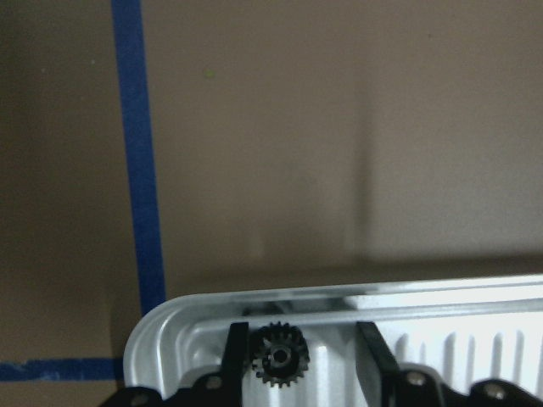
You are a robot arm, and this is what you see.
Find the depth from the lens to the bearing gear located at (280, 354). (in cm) 14.5
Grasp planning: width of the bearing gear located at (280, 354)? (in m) 0.021
